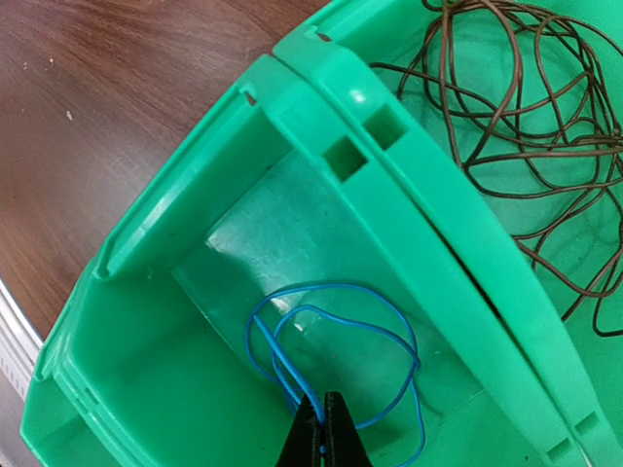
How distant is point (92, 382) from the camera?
3.35 inches

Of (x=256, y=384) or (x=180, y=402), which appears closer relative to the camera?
(x=180, y=402)

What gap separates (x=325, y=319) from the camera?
0.146m

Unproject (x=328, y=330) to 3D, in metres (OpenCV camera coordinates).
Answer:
(0.006, 0.045, 0.147)

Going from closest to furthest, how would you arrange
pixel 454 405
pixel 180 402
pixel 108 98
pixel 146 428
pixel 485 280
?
pixel 485 280, pixel 146 428, pixel 180 402, pixel 454 405, pixel 108 98

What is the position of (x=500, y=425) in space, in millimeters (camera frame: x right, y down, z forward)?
(74, 78, 102)

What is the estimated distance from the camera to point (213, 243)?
0.151 meters

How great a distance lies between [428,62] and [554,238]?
3.70 inches

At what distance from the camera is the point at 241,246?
0.488ft

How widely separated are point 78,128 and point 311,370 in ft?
0.663

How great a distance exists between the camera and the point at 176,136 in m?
0.152

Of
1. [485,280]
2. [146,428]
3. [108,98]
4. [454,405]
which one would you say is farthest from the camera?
[108,98]

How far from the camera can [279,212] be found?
14.3cm

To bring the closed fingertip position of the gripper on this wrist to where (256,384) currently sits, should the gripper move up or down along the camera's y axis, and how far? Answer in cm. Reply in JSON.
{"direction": "down", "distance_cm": 2.3}

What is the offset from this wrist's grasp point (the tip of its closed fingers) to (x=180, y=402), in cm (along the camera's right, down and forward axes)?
(-5.5, 1.2, 1.8)

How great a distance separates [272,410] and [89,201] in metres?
0.161

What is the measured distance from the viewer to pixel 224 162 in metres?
0.110

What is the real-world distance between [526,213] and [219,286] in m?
0.144

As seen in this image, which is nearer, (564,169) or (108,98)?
(564,169)

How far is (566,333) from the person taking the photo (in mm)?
54

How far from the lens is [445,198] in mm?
57

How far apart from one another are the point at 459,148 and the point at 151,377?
0.153 metres

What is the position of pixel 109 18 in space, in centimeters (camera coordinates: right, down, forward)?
(-13.5, -13.9, 15.5)

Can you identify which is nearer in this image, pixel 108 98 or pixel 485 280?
pixel 485 280

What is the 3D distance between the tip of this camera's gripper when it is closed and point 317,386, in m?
0.064

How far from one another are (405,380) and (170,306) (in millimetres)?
116

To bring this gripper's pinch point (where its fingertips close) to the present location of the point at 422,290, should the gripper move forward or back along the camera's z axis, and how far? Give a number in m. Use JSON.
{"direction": "back", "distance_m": 0.034}
